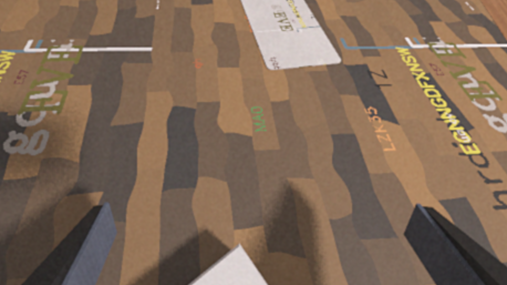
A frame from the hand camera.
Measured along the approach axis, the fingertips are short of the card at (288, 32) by 15 centimetres.
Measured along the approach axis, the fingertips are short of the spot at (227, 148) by 6 centimetres.
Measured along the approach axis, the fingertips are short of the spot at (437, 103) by 9 centimetres.
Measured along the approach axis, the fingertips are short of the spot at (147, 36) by 13 centimetres.
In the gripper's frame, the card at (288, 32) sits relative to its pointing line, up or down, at 3 centimetres up.
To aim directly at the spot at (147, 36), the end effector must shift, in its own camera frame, up.
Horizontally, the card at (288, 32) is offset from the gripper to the right.
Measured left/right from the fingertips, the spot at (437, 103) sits 12 centimetres right.
